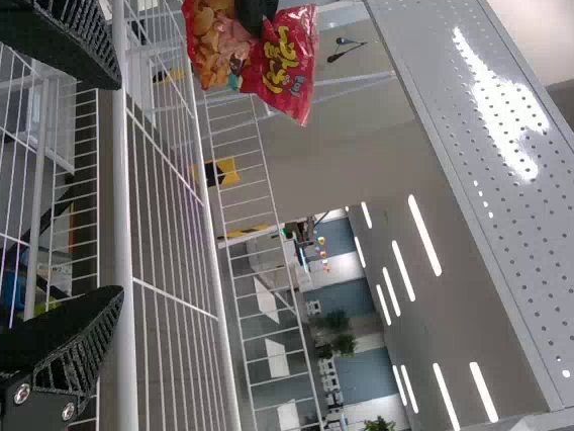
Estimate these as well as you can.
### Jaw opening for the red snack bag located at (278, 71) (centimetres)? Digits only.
9.2

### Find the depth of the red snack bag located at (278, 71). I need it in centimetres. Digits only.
56.1

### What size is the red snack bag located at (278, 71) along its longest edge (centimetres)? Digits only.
14.0

